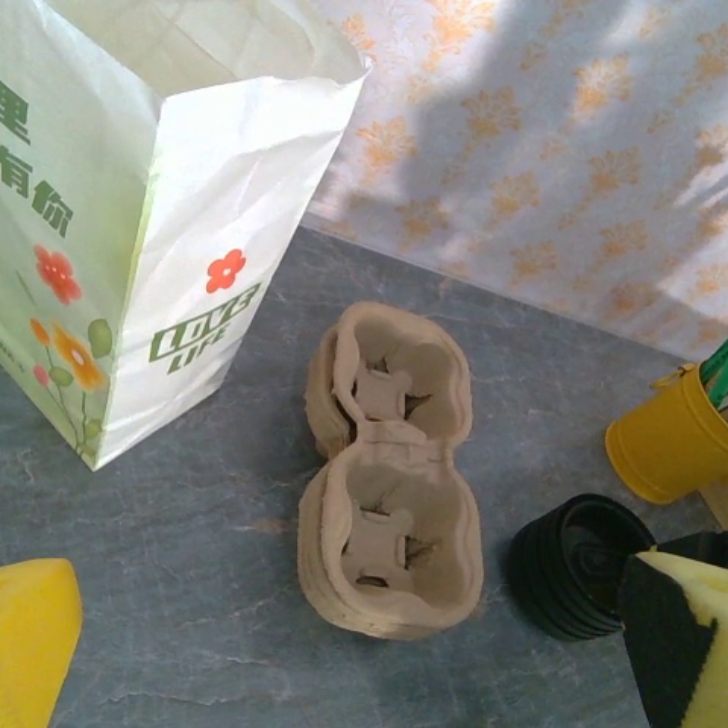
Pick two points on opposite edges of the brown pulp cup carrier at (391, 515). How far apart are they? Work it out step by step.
Actual size ≈ 21.3 cm
Opposite edges: (387, 637), (399, 311)
Size in the image = √((399 − 387)² + (637 − 311)²) = 326 px
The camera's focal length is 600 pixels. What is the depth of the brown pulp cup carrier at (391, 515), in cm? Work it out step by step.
Depth = focal length × actual size / size in the image = 600 × 21.3 / 326 = 39.2 cm
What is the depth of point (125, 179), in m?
0.20
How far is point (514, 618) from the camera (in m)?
0.44
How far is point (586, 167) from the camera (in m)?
0.57
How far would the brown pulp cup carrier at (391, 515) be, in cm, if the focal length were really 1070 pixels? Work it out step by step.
Depth = focal length × actual size / size in the image = 1070 × 21.3 / 326 = 69.9 cm
